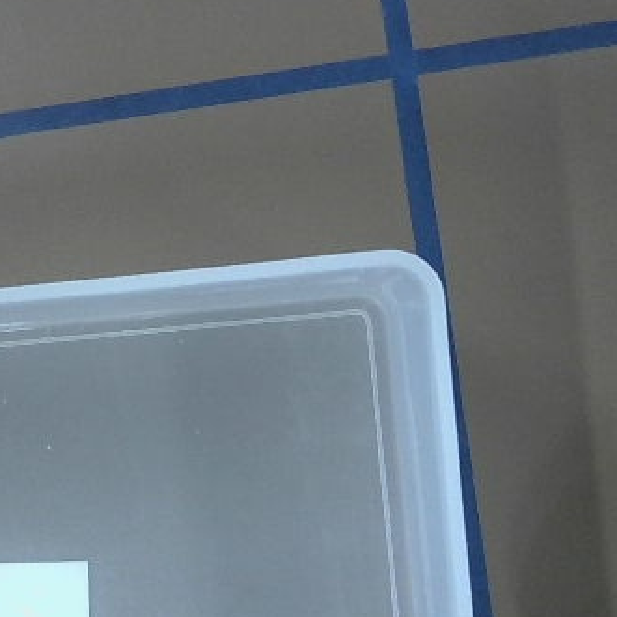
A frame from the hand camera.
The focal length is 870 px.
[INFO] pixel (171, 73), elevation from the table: 0 millimeters
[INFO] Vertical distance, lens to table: 346 millimeters
